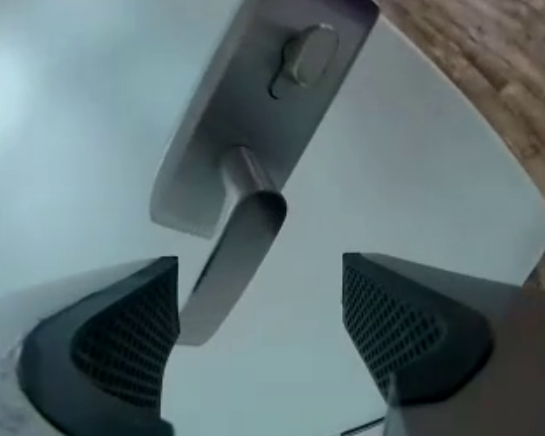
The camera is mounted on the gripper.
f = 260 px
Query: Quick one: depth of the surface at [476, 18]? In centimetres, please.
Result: 83.2 centimetres
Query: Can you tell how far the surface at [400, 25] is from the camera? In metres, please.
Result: 1.232 metres
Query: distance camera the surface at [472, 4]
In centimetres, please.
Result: 83.9 centimetres
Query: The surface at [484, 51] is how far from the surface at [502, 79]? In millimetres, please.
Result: 183 millimetres
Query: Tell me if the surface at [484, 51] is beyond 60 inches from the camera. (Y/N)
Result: N
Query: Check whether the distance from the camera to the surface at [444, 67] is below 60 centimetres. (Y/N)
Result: N
